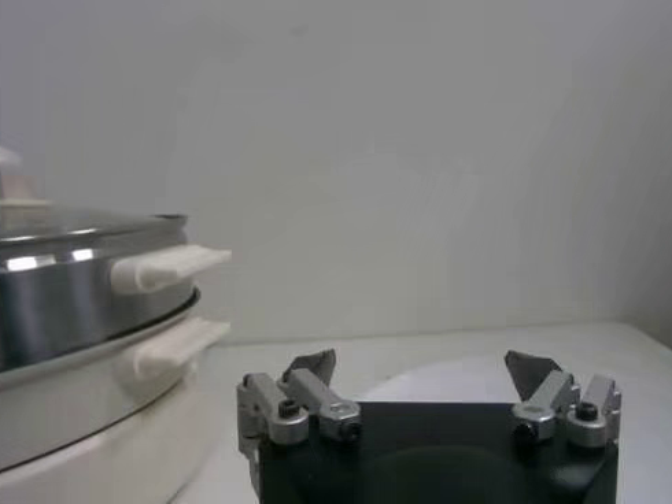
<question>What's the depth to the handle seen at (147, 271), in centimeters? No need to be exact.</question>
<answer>I'd estimate 29cm.</answer>
